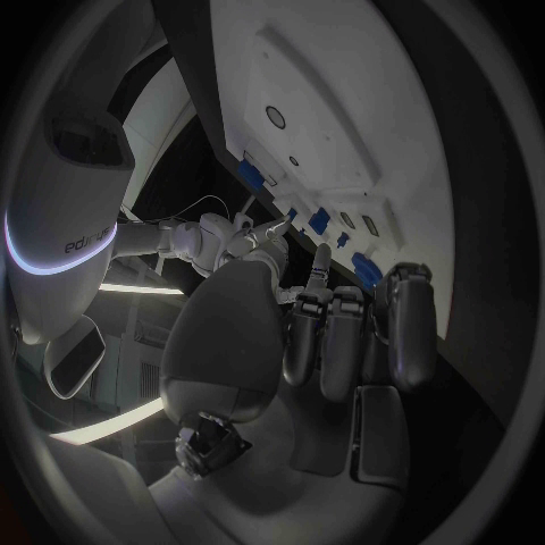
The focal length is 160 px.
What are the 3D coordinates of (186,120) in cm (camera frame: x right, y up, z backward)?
(-79.0, 110.5, -99.1)

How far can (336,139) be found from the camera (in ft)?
0.286

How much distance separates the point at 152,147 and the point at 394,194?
1.744 m

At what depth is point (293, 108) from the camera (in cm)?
9.0

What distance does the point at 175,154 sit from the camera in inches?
42.58

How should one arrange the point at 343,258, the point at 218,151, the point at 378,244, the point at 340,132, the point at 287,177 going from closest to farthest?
the point at 340,132 → the point at 378,244 → the point at 287,177 → the point at 343,258 → the point at 218,151

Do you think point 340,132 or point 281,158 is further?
point 281,158

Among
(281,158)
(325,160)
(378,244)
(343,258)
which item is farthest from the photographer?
(343,258)

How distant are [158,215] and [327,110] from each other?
1692mm

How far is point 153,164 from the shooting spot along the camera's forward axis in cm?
107.2

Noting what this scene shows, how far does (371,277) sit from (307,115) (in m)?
0.214

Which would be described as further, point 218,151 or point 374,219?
point 218,151

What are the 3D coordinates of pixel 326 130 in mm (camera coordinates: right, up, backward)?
(37, 82, -87)

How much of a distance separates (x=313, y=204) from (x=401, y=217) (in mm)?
153

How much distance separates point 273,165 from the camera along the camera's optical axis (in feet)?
0.698

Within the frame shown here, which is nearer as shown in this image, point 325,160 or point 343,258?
point 325,160

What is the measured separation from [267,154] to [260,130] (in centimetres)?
5.8

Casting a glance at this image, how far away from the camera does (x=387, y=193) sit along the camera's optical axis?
0.098 meters

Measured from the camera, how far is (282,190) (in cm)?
30.2

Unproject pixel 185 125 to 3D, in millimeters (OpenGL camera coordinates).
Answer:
(-804, 1078, -1008)

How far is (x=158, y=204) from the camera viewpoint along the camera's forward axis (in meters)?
1.199

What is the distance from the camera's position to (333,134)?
86 mm

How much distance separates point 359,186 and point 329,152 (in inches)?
1.31
